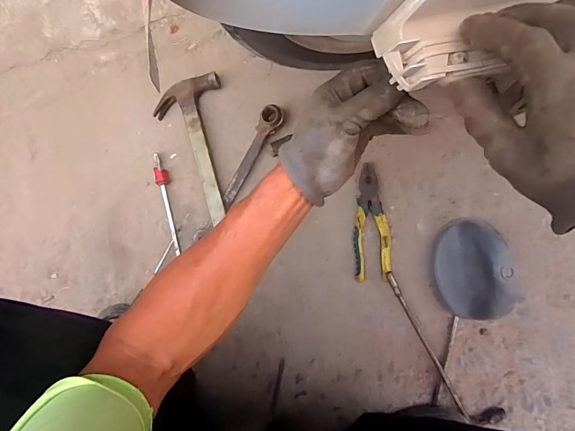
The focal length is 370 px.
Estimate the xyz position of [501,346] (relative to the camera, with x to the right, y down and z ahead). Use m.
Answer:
(0.339, 0.208, 0.588)

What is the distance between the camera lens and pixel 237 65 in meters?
0.658

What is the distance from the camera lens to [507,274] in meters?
0.511

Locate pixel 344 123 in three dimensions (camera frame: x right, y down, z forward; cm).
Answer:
(4.8, -7.8, 31.2)

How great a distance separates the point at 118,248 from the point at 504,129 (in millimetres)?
655

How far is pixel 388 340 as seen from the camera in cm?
60.6

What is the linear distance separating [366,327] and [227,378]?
0.262m

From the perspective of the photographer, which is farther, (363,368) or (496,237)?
(363,368)

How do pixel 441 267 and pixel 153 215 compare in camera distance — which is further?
pixel 153 215

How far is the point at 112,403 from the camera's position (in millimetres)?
266

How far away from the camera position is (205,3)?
10.56 inches

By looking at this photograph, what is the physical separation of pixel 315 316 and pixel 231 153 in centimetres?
31.7

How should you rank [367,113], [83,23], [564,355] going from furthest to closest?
[83,23], [564,355], [367,113]

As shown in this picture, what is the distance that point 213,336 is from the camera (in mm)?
362

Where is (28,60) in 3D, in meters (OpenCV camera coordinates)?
(-0.496, -0.296, 0.710)

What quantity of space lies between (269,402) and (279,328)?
128 mm

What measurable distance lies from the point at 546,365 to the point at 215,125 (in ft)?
2.194

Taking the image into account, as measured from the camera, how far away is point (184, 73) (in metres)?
0.678

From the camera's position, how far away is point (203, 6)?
27.0cm

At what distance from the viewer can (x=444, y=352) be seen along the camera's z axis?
1.936ft

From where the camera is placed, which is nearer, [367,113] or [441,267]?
[367,113]

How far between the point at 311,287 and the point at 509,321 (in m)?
0.313

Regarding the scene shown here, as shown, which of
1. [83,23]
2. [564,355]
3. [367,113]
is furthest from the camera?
[83,23]
